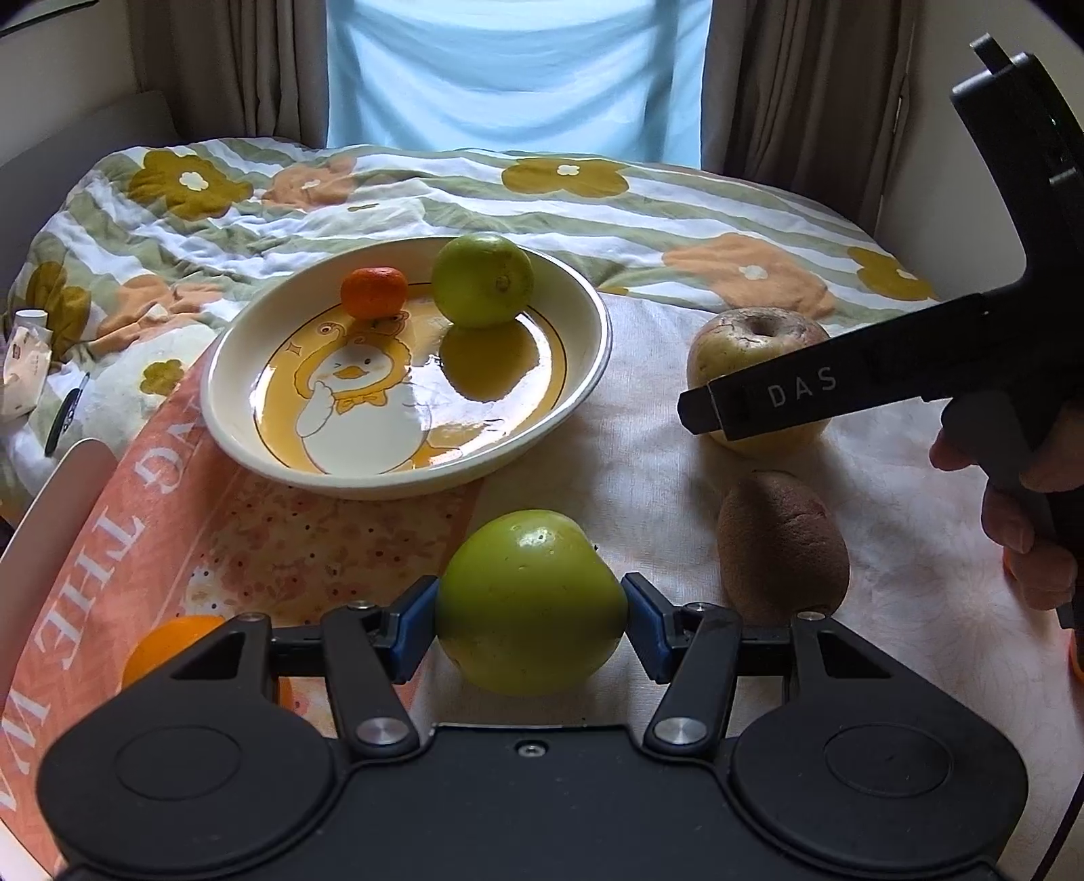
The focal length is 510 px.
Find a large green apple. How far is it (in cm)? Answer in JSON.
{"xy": [532, 613], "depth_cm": 12.0}
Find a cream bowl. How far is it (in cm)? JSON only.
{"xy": [562, 298], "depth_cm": 26.4}
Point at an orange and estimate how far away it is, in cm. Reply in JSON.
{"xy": [374, 292], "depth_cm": 25.9}
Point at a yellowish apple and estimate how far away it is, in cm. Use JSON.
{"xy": [736, 341], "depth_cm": 19.8}
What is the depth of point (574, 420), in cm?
23.7
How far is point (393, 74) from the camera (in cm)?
114.0
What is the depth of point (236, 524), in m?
0.196
